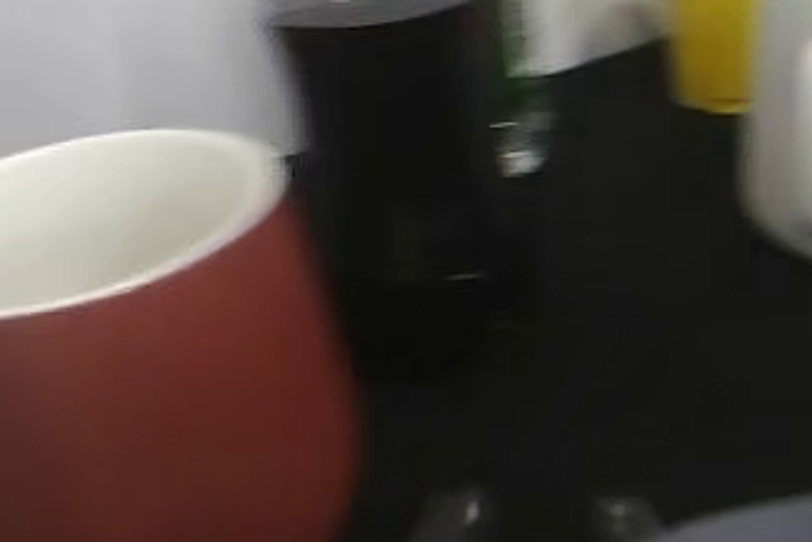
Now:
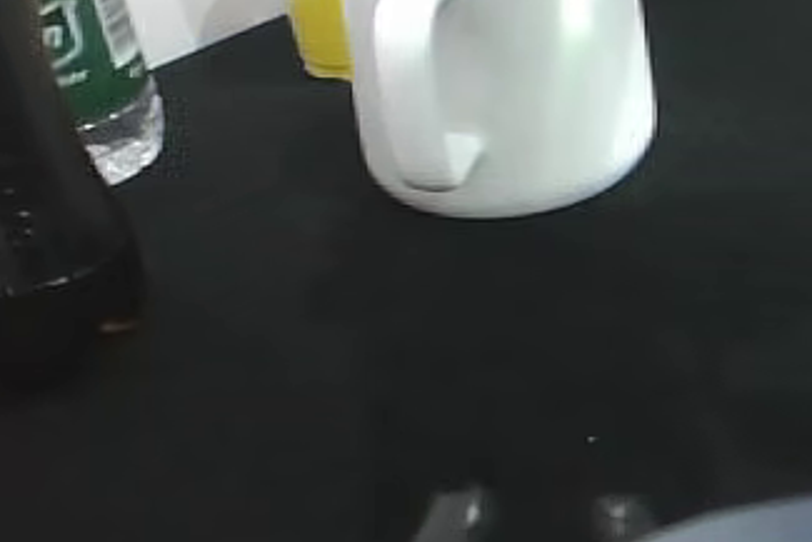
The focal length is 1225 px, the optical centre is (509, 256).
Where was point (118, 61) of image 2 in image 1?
[512, 71]
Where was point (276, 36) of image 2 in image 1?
[650, 61]
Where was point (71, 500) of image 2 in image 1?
[468, 487]
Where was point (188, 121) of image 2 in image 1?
[566, 134]
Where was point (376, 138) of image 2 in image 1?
[770, 179]
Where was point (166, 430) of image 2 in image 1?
[556, 435]
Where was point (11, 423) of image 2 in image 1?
[410, 401]
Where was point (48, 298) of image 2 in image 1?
[460, 290]
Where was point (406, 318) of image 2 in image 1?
[794, 365]
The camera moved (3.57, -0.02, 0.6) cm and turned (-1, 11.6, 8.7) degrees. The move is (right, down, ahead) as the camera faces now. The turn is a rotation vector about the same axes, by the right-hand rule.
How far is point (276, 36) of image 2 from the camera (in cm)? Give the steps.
Match in image 1: (650, 61)
Lens distortion: small
Corrected for the turn = (650, 61) rotated by (1, -11.6, -8.7) degrees = (369, 39)
Shift in x = 369 - 276 = 93 px
Pixels from centre = 369 - 509 = -140 px
Depth = (focal length × move right - pixels from centre × move ahead) / shift = (1225 × 3.57 - (-140) × 0.6) / 93 = (4373.25 - (-84)) / 93 = 4457.25 / 93 = 47.9 cm
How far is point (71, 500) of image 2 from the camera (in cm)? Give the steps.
Match in image 1: (468, 487)
Lens distortion: small
Corrected for the turn = (468, 487) rotated by (1, -11.6, -8.7) degrees = (251, 493)
Shift in x = 251 - 71 = 180 px
Pixels from centre = 251 - 509 = -258 px
Depth = (focal length × move right - pixels from centre × move ahead) / shift = (1225 × 3.57 - (-258) × 0.6) / 180 = (4373.25 - (-154.8)) / 180 = 4528.05 / 180 = 25.2 cm
